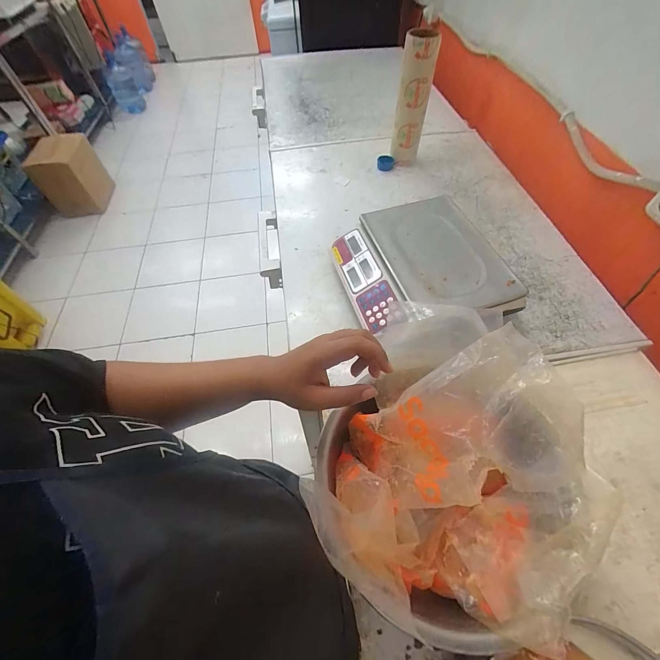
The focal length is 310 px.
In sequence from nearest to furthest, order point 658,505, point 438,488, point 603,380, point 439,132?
point 438,488
point 658,505
point 603,380
point 439,132

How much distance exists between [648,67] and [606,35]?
27.9cm

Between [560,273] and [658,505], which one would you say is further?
[560,273]

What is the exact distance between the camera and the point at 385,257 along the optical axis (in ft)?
2.21

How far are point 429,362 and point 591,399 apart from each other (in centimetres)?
36.7

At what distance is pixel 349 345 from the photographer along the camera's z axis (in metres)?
0.32

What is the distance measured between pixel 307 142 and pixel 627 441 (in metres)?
1.22

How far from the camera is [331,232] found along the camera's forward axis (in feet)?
2.81

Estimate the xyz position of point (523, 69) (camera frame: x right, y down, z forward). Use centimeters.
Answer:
(83.0, -111.5, 134.2)

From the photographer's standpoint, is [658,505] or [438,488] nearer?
[438,488]

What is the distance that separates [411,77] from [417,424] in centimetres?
94.9

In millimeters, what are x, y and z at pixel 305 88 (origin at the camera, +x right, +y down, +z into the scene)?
(-107, -1076, 1393)

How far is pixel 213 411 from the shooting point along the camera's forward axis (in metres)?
0.39

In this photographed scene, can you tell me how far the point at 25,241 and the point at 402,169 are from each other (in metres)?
2.45

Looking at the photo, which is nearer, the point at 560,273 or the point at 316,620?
the point at 316,620

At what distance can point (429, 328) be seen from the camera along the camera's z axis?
48.5cm

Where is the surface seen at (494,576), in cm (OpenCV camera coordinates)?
(19.7, 29.6, 37.5)

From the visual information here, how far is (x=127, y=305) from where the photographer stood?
6.746 ft

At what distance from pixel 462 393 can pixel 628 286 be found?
0.89 m

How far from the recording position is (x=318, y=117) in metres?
1.27

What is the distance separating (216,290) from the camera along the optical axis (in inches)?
82.86

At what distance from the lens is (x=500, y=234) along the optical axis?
85.1 cm

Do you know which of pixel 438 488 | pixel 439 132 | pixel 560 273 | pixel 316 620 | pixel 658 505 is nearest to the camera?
pixel 316 620
